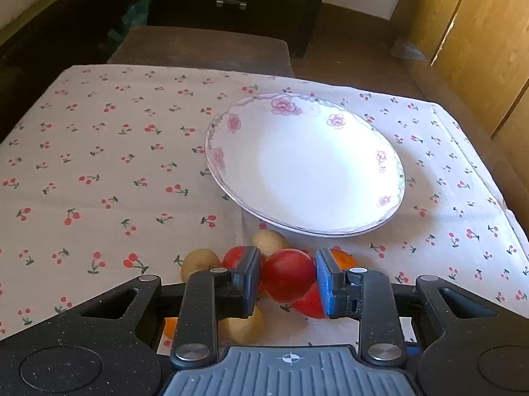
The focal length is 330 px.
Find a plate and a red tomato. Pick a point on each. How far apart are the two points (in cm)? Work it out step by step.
Plate: pixel (304, 164), depth: about 31.4 cm
Red tomato: pixel (287, 276), depth: about 14.0 cm
Offset across the image: about 6.1 cm
Depth offset = 31.4 - 14.0 = 17.4 cm
Total distance = sqrt(offset across the image^2 + depth offset^2) = sqrt(6.1^2 + 17.4^2) = 18.4 cm
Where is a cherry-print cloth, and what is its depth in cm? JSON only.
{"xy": [99, 191], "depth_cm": 23.8}
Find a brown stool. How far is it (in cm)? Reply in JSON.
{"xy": [166, 46], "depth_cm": 43.8}
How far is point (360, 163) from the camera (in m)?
0.327
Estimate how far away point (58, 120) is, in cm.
27.9
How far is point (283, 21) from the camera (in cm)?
91.9
